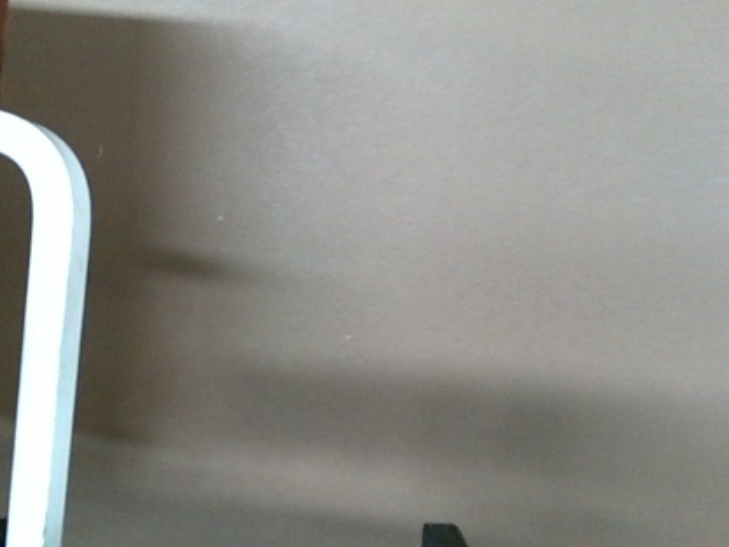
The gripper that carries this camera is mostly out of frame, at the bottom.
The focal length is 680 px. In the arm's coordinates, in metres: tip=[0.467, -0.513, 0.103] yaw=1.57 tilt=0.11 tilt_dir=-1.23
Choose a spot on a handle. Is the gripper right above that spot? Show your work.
Handle: at (53, 381)
Spot straight below the gripper: (270, 400)
Offset right in the picture ~ -0.024 m
Offset up in the picture ~ 0.049 m
Picture right, in the arm's axes = (cos(yaw), sin(yaw)) = (cos(1.57), sin(1.57)) = (0.001, 1.000)
Picture up, in the arm's axes = (-sin(yaw), cos(yaw)) = (-1.000, 0.001)
Move = offset right * picture right + offset up * picture up = -0.024 * (0.001, 1.000) + 0.049 * (-1.000, 0.001) = (-0.049, -0.024) m
Target = tip + move = (0.467, -0.513) + (-0.049, -0.024) = (0.418, -0.537) m
Length of the move = sqrt((-0.049)**2 + (-0.024)**2) = 0.055 m
Lined up (within 0.02 m)? 0.055 >= 0.02, so no
